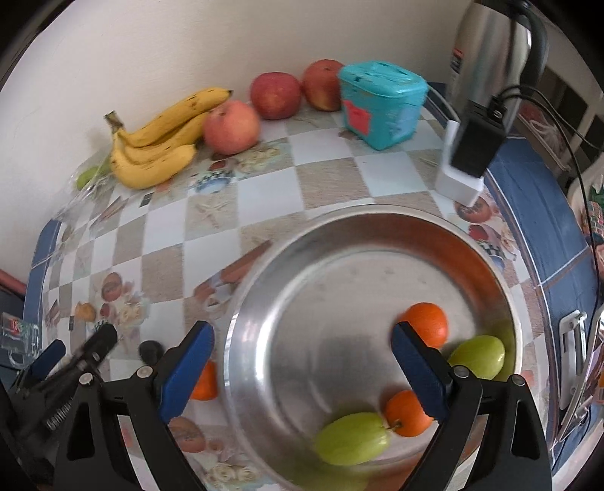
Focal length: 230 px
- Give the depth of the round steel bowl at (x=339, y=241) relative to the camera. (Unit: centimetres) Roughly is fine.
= 18
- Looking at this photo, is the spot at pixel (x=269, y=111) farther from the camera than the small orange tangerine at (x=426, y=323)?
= yes
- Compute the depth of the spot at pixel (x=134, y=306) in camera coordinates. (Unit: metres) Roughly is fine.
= 0.21
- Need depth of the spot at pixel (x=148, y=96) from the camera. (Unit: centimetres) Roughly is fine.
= 26
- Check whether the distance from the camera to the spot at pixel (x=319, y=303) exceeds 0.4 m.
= no
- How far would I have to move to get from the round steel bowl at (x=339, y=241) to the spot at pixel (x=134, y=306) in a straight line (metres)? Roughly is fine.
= 0.23
